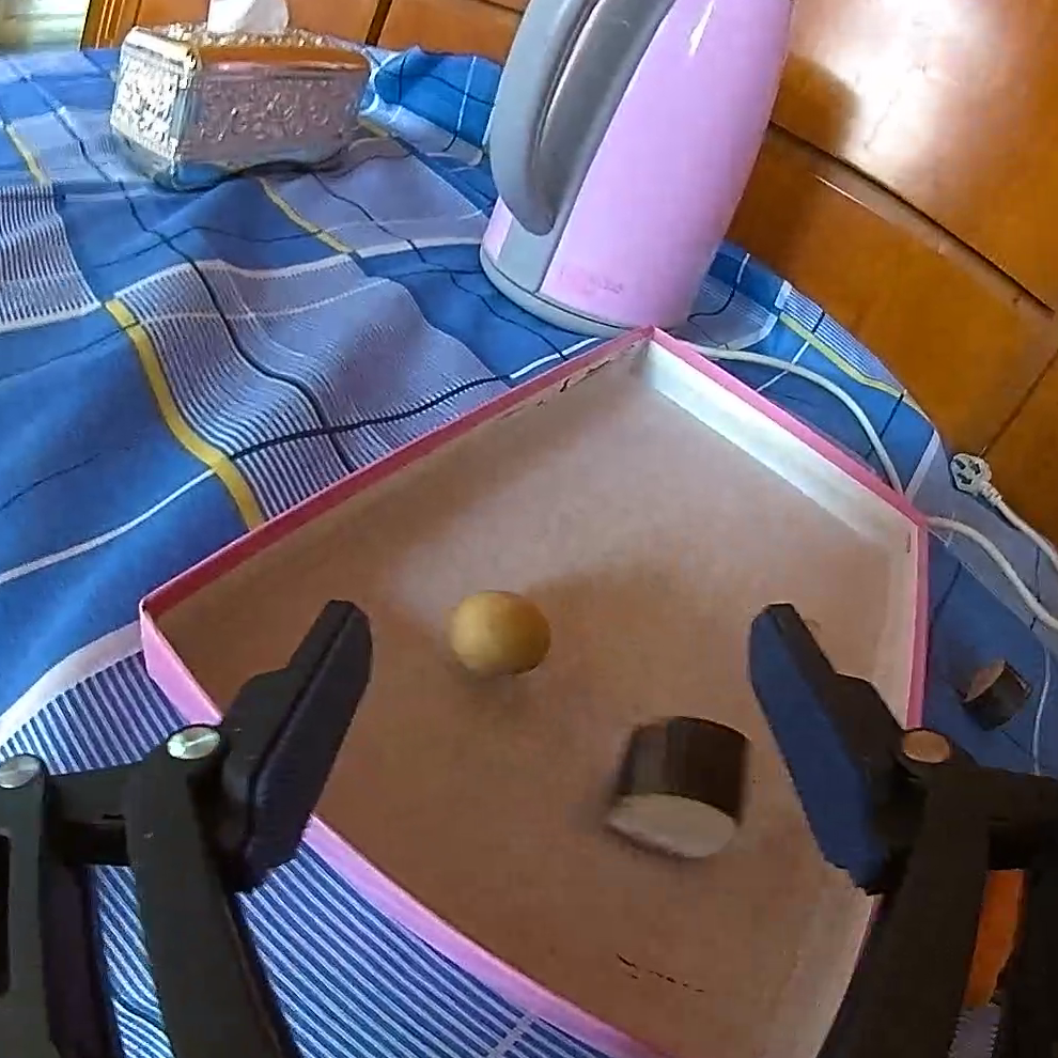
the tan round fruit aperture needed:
2.7 centimetres
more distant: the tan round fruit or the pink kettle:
the pink kettle
